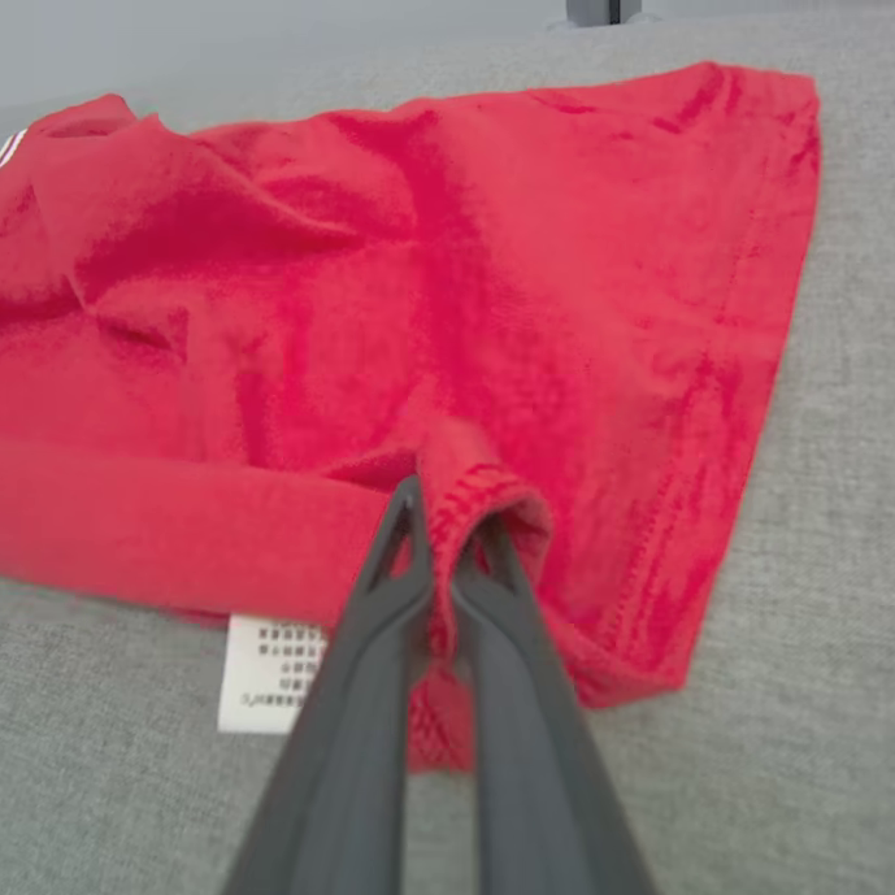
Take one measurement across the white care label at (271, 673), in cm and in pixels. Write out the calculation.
Actual size ≈ 2.5 cm
Edges: (264, 734), (278, 621)
Size in the image = sqrt((278 - 264)^2 + (734 - 621)^2) = 114 px
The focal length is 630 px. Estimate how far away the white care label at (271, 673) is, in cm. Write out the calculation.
Distance from the camera = focal length * actual size / size in the image = 630 * 2.5 / 114 = 13.8 cm
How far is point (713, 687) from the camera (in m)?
0.124
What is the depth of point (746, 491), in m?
0.142
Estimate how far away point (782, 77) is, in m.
0.207
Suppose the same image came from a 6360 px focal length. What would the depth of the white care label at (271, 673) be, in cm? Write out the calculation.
Distance from the camera = focal length * actual size / size in the image = 6360 * 2.5 / 114 = 139.5 cm
